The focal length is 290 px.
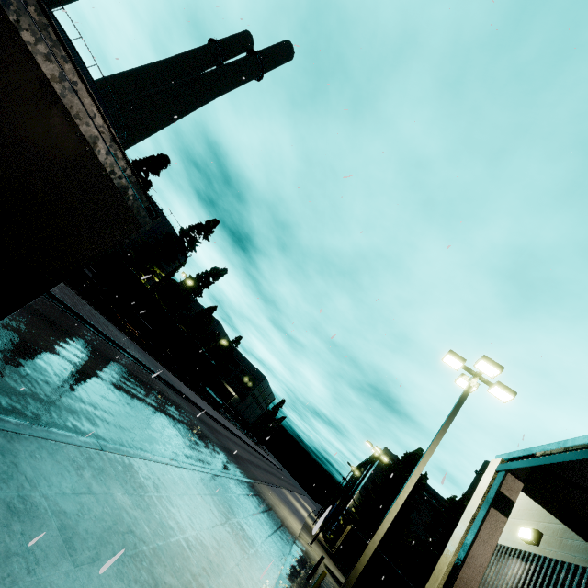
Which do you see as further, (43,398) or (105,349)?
(105,349)

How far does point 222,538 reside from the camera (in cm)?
936

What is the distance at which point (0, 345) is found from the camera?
7590 mm

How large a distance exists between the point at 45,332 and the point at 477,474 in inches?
2620

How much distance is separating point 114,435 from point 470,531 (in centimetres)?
970

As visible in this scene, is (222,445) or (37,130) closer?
(37,130)

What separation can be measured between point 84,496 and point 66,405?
376 centimetres

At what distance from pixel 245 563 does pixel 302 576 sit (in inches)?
335

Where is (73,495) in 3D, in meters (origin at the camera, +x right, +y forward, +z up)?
(-3.84, 5.11, -3.51)

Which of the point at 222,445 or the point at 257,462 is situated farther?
the point at 257,462

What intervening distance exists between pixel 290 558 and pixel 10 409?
17.0 m

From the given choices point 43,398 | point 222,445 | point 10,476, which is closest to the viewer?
point 10,476

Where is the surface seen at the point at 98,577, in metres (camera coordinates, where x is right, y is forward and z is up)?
(-2.83, 4.26, -4.10)

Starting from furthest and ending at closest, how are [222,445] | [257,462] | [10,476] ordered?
[257,462]
[222,445]
[10,476]

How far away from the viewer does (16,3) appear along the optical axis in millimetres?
1782

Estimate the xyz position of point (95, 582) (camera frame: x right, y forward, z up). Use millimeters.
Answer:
(-2804, 4145, -4060)

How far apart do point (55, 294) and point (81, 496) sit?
1463 cm

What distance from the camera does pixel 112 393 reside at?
40.3ft

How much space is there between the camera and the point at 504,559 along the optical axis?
21.6 ft

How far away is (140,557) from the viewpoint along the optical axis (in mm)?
5355

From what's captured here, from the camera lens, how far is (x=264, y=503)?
20.9 m

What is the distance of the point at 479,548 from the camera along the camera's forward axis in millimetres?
3934

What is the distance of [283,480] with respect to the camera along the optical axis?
68.6m
